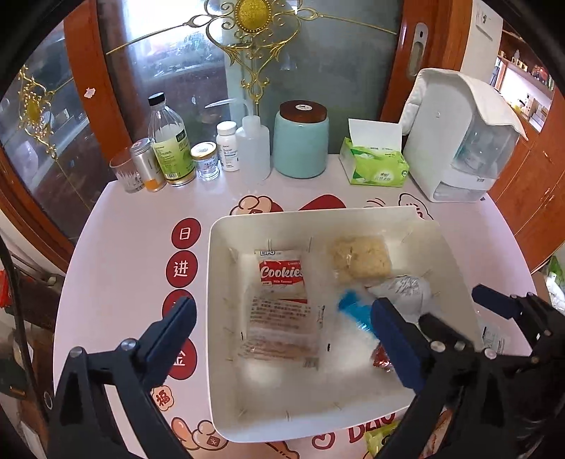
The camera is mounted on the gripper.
Question: Looking at this photo, what's the depth of the spot at <192, 197>?
[a] 39.6 cm
[b] 27.8 cm
Answer: [a]

Question: Depth reading at the spot at <379, 134>?
[a] 61.3 cm
[b] 37.9 cm
[c] 99.2 cm
Answer: [b]

Question: What's the distance to the spot at <459, 278> from the camera position?
[a] 35.4 cm
[b] 12.9 cm
[c] 21.4 cm
Answer: [c]

